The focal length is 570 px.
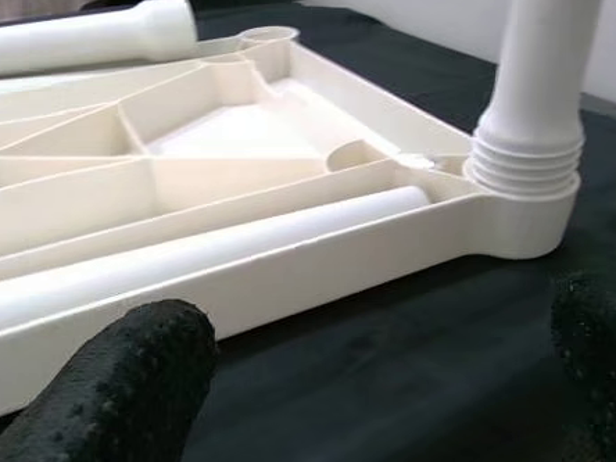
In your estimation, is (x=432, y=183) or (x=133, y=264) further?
(x=432, y=183)

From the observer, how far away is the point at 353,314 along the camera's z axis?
0.776 ft

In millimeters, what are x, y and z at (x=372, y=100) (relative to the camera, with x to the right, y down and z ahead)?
(44, -87, 382)

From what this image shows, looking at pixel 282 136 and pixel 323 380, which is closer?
pixel 323 380

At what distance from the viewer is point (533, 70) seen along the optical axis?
9.08 inches

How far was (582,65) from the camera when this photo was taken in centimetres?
23.1

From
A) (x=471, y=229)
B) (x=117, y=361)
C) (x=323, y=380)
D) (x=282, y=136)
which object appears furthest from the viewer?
(x=282, y=136)

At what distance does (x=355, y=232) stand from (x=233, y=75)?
0.275 meters

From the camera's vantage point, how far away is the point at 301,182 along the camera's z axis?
0.272 metres

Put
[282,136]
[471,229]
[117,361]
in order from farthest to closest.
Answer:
[282,136] → [471,229] → [117,361]

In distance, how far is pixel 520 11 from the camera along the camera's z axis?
0.228m

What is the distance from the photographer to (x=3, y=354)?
7.14 inches

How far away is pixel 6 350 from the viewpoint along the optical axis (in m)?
0.181

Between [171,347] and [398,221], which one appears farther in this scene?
[398,221]

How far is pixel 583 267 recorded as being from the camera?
259 millimetres

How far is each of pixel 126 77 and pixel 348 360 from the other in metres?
0.318

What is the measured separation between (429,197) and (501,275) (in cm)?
5.1

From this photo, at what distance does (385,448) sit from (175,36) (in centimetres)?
38.1

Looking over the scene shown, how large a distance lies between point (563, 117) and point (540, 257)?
0.068 meters

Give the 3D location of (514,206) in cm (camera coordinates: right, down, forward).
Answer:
(9.2, -1.1, 24.8)

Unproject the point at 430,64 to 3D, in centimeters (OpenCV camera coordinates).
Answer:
(12.3, -16.6, 56.5)

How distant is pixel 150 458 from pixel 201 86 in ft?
1.324

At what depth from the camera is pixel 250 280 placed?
216 mm
